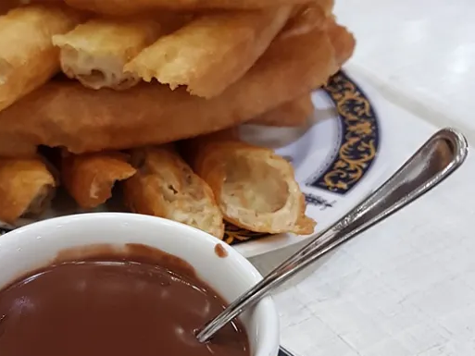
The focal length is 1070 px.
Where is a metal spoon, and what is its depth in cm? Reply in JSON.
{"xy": [361, 216], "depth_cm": 26.9}
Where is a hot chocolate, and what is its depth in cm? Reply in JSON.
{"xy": [100, 345], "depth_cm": 24.0}
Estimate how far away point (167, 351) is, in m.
0.24
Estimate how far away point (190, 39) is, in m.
0.37
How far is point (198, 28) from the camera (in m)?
0.38
